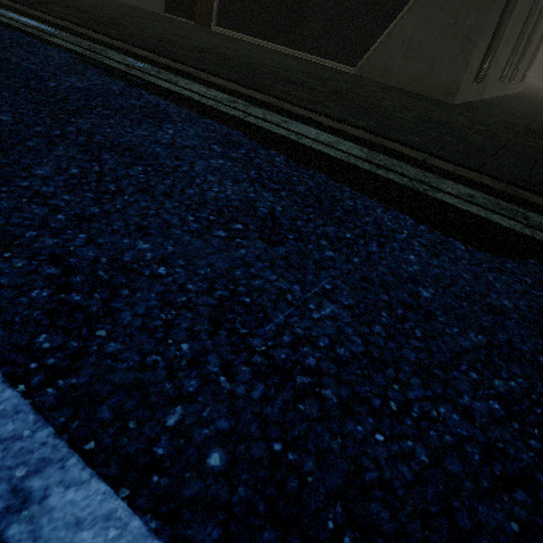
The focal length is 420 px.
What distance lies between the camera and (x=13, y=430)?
1015mm

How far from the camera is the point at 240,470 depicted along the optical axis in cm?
105

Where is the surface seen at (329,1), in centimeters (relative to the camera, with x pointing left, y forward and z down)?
(-124, 845, -570)

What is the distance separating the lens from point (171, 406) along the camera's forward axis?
1149 mm

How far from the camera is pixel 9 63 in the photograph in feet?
12.0

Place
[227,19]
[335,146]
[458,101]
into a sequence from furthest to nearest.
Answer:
[227,19], [458,101], [335,146]

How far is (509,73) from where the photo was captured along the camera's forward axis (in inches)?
469

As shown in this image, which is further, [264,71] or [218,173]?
[264,71]

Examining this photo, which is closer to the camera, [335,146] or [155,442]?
[155,442]

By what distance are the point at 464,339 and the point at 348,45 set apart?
8605mm

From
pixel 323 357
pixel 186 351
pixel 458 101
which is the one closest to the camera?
pixel 186 351

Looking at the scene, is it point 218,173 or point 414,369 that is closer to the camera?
point 414,369

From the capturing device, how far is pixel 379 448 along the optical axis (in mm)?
1175

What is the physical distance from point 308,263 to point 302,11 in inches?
355

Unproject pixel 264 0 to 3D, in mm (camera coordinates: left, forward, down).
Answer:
(144, 9249, -6249)

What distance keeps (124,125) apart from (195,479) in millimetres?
2565

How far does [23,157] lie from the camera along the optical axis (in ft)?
7.13

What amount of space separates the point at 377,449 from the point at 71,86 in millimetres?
3592

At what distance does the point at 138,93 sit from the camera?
3.72 m

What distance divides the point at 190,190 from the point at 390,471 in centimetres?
165

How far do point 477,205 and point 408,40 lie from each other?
6324 mm

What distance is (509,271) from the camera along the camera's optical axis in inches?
88.7

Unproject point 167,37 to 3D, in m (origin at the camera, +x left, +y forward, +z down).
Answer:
(1.79, 7.06, -4.06)
